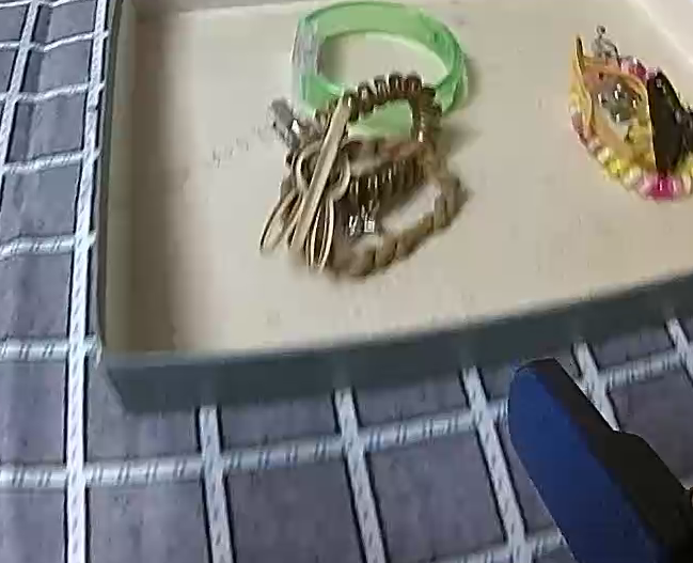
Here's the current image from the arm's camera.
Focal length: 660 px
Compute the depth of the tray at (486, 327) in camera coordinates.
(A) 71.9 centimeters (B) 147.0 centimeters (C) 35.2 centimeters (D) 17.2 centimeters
D
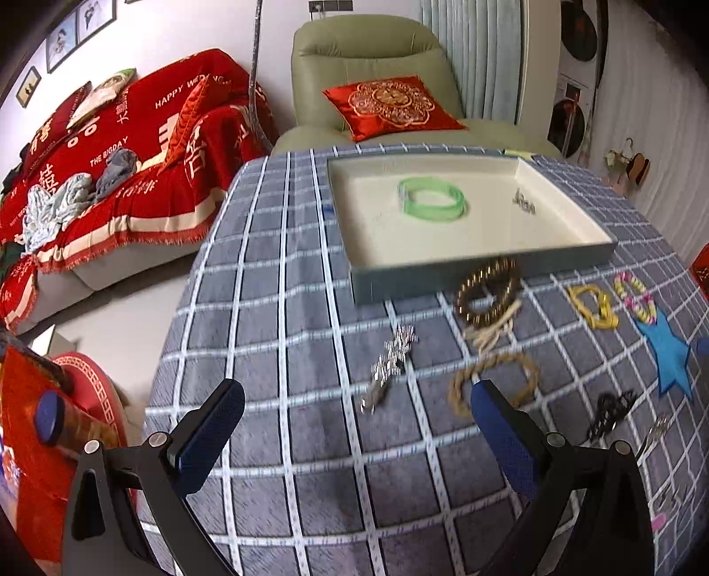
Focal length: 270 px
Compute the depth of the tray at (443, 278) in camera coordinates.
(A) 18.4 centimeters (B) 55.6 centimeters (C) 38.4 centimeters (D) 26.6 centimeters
A
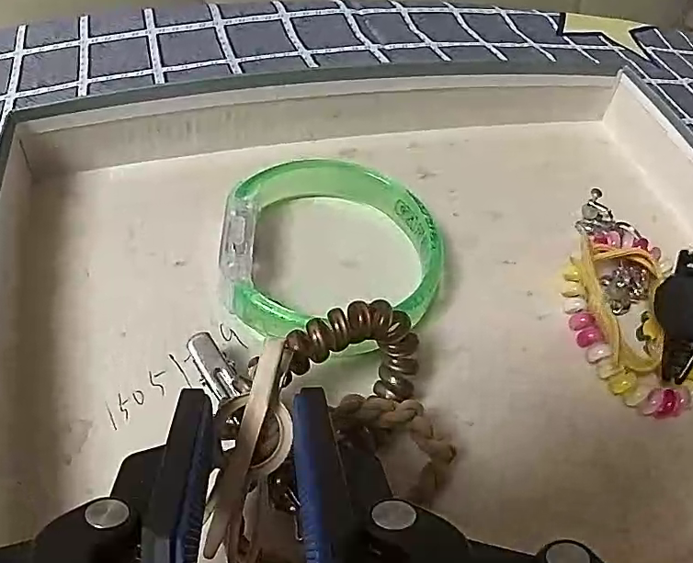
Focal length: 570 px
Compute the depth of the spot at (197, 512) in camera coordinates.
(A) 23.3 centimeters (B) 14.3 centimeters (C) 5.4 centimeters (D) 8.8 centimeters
D
